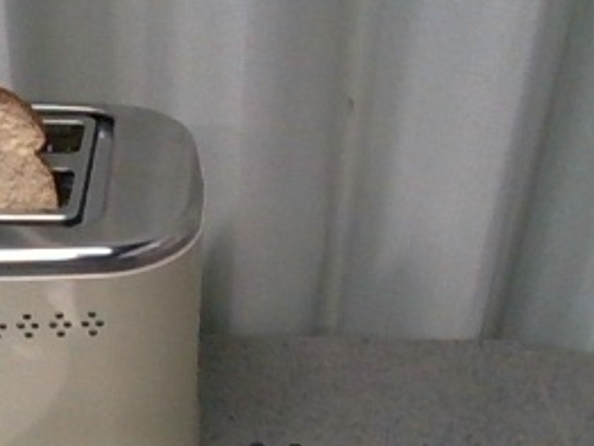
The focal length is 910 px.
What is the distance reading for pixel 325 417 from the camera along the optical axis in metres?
0.556

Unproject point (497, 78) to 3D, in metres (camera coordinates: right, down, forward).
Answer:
(0.113, -0.082, 0.540)

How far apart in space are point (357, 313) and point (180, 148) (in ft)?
0.880

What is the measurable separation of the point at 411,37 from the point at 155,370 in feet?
0.894

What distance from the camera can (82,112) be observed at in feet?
1.536

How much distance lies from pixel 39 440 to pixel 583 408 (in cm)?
35.1

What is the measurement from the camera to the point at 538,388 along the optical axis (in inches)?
23.71

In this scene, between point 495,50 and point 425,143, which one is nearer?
point 495,50

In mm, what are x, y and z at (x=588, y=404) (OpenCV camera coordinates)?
(182, 115, 593)

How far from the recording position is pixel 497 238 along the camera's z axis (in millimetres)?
603

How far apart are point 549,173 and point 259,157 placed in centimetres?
19.7

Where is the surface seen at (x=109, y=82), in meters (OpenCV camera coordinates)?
(-0.122, -0.091, 0.582)

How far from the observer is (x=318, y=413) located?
1.837 ft

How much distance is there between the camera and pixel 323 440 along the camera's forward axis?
53.7 centimetres

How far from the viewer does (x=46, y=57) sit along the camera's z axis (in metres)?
0.545

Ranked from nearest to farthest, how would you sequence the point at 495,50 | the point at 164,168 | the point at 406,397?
the point at 164,168 → the point at 495,50 → the point at 406,397

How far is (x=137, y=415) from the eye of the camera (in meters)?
0.408

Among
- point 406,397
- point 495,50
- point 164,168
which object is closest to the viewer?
point 164,168

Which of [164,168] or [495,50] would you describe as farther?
[495,50]

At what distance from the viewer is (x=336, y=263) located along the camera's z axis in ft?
2.148

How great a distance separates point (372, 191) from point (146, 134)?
214mm

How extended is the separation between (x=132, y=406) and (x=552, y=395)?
1.003ft
